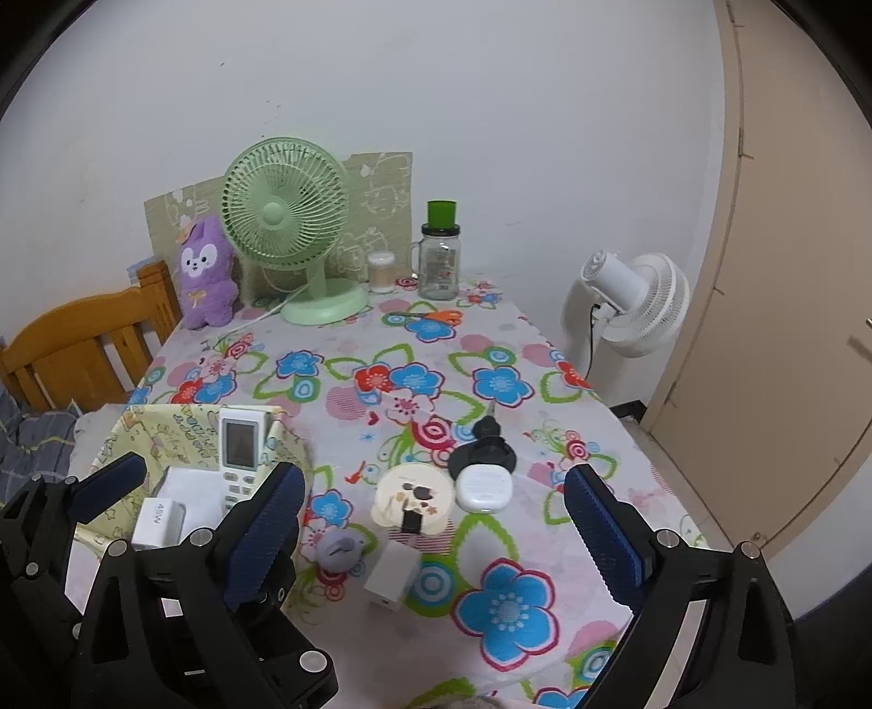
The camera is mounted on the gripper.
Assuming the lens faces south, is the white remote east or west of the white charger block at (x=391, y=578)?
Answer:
east
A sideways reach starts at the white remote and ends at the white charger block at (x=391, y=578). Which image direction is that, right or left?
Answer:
right
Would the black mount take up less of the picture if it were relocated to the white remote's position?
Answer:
no
